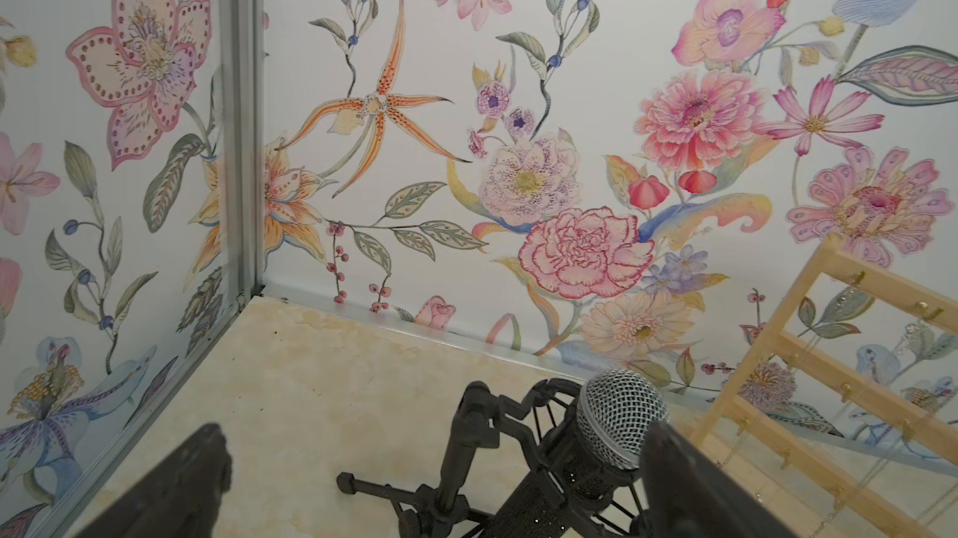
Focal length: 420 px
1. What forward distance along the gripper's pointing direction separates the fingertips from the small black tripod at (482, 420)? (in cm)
Projected onto the approach axis, the distance from the fingertips to the small black tripod at (482, 420) comes to 10.7 cm.
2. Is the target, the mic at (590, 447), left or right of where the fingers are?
Compared with the jaws, the mic at (590, 447) is off to the right.
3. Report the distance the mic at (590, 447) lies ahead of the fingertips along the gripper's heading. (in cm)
In the pointing direction, the distance still to close between the jaws and the mic at (590, 447) is 9.6 cm.
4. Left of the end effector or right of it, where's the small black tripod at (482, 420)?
Measured against the claw, the small black tripod at (482, 420) lies right.
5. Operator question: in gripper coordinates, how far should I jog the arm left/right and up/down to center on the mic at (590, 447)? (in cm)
To center the mic at (590, 447) on the tool axis, the gripper moves 8.8 cm to the right and 13.6 cm down.
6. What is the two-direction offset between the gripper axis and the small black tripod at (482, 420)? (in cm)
To center the small black tripod at (482, 420) on the tool axis, the gripper moves 2.7 cm to the right and 12.9 cm down.
